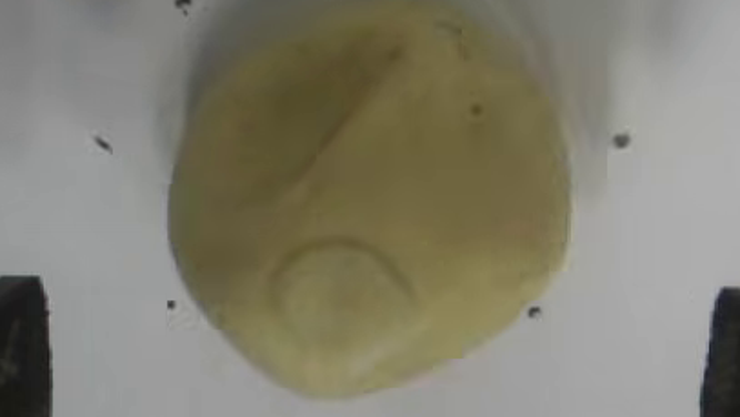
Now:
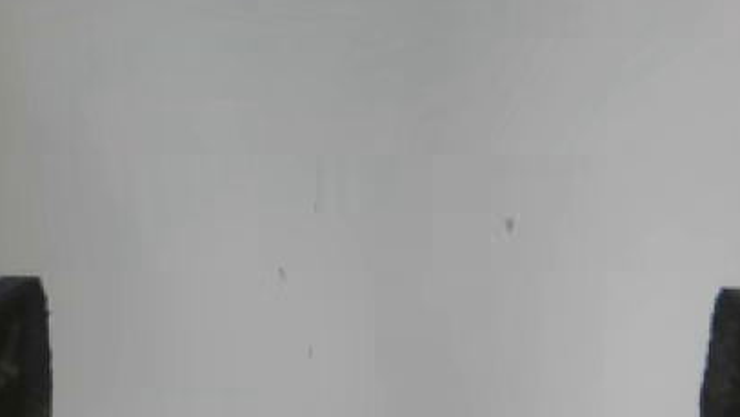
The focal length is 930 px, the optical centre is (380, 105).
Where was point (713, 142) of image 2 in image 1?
out of view
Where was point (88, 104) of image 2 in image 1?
out of view
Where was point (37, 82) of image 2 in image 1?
out of view
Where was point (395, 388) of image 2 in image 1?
[339, 416]
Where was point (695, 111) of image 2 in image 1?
out of view
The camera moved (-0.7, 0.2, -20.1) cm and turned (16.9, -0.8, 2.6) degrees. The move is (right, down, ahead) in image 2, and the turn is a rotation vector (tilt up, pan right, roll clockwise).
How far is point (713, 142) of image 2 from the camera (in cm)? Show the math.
Same point in image 1: out of view, so can't triangulate
Depth by eye ≈ 34.9 cm
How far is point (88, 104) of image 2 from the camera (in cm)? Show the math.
Same point in image 1: out of view, so can't triangulate
Depth by eye ≈ 35.6 cm
